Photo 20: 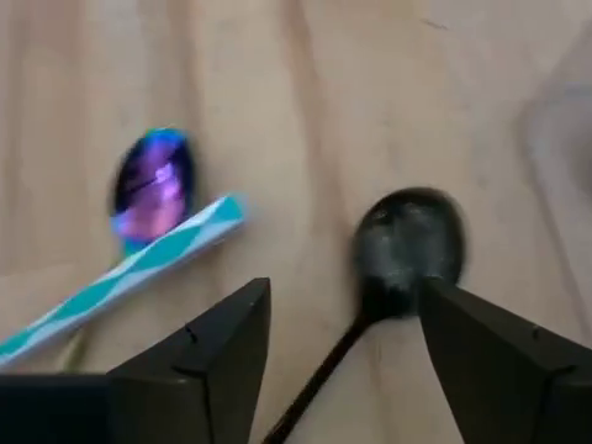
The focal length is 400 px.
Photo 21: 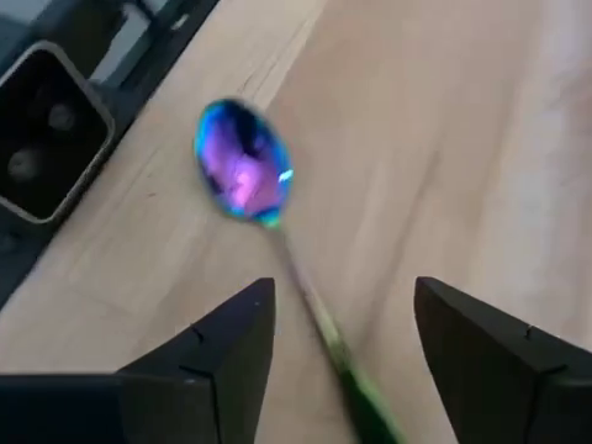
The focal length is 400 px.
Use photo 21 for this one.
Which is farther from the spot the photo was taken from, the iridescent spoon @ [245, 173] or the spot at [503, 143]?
The spot at [503, 143].
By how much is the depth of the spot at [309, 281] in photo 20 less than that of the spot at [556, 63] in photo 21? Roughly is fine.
0.05 m.
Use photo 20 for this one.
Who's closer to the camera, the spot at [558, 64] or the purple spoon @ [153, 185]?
The purple spoon @ [153, 185].
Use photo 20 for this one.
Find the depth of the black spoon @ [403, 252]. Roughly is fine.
0.14 m.
